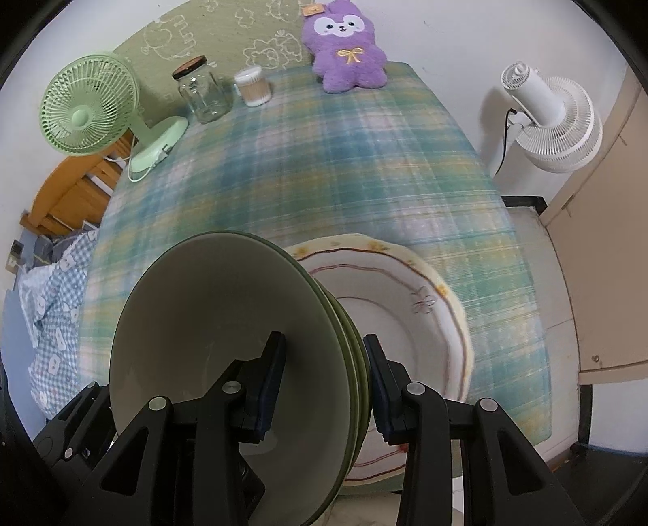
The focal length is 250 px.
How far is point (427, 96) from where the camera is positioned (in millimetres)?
326

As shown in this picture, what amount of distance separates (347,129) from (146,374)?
36.7 centimetres

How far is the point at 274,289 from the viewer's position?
0.326ft

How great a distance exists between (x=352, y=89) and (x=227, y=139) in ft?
0.80

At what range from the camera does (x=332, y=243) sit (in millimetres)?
210

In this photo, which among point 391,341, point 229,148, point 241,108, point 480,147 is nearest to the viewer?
point 391,341

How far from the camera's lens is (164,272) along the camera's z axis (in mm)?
105

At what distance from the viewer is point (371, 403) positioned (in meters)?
0.08

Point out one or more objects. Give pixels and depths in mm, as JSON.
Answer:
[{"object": "floral-rimmed cream plate", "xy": [425, 300], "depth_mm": 172}, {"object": "plaid worktop", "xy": [324, 170], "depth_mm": 293}]

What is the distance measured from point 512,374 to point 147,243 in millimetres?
496

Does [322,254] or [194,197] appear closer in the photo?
[322,254]

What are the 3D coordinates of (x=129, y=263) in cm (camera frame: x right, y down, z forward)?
(-30.4, -2.1, 30.8)

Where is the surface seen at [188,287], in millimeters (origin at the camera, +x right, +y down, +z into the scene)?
(-67, 5, 113)

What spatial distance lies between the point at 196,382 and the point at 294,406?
0.194 feet

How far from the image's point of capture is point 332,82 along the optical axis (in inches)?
13.35

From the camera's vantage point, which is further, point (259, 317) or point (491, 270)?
point (491, 270)

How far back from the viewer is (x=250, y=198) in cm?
29.9

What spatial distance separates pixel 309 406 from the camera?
108mm
